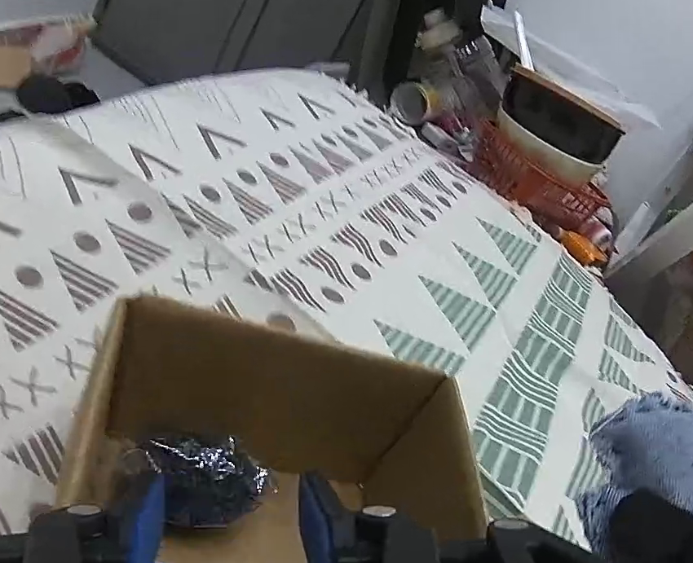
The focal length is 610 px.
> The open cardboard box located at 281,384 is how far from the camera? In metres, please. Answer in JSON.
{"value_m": 0.264}
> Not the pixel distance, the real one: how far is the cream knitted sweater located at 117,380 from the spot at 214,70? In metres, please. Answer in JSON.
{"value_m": null}
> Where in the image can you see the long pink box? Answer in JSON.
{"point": null}
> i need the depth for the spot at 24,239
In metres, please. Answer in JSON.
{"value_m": 0.329}
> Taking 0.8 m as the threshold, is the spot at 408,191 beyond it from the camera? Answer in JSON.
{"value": false}
